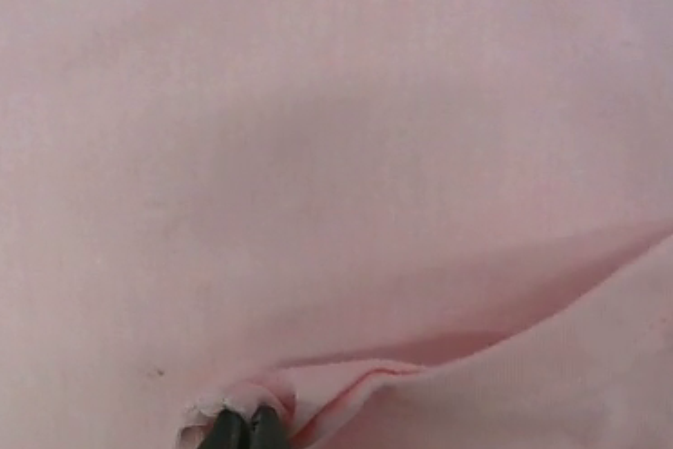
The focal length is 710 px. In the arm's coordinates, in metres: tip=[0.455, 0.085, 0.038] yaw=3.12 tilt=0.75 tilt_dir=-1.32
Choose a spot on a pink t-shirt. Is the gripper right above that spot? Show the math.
Pink t-shirt: at (252, 390)
Spot straight below the gripper: (269, 402)
Gap right in the image ≈ -0.003 m
Gap up in the image ≈ 0.003 m
Image right, in the arm's axes = (cos(yaw), sin(yaw)) = (cos(3.12), sin(3.12)) = (-1.000, 0.022)
Image up, in the arm's axes = (-sin(yaw), cos(yaw)) = (-0.022, -1.000)
Move = gap right · image right + gap up · image up = -0.003 · (-1.000, 0.022) + 0.003 · (-0.022, -1.000) = (0.003, -0.003) m
New position = tip + move = (0.455, 0.085) + (0.003, -0.003) = (0.458, 0.082) m
Distance to move = √(0.003² + (-0.003)²) = 0.004 m
Lined up (within 0.02 m)? 0.004 < 0.02, so yes
